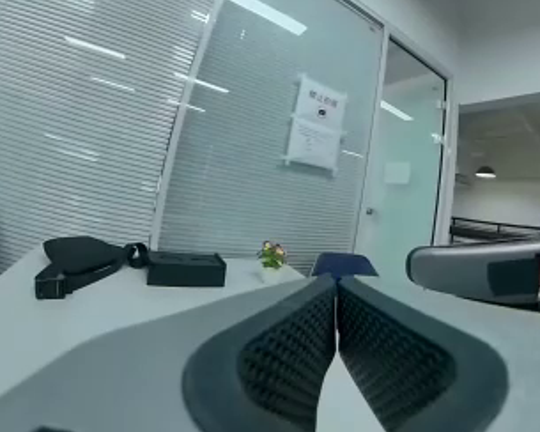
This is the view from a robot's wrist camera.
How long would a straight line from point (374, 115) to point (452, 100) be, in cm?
105.9

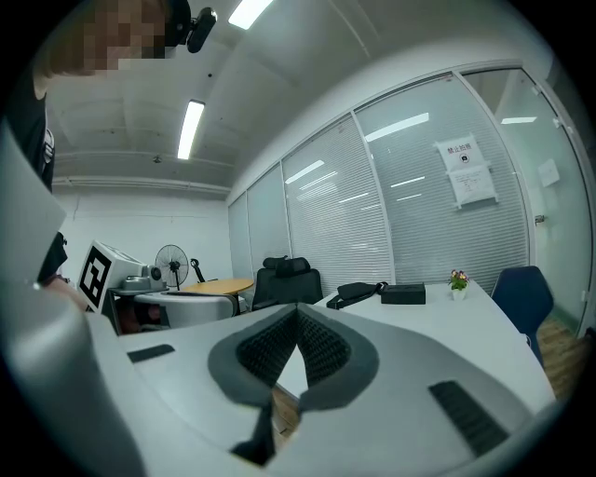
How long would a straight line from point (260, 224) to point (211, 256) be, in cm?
168.6

